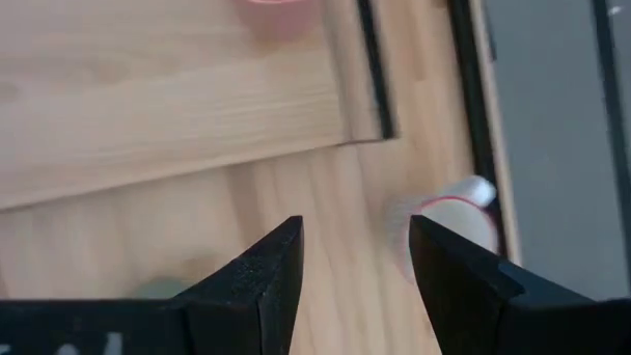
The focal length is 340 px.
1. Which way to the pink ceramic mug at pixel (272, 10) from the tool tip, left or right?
left
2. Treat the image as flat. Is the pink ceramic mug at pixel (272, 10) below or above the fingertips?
above
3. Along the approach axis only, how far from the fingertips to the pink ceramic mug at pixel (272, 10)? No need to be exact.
26cm
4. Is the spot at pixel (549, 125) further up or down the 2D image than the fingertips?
up
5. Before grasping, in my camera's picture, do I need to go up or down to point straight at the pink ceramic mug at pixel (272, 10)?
up
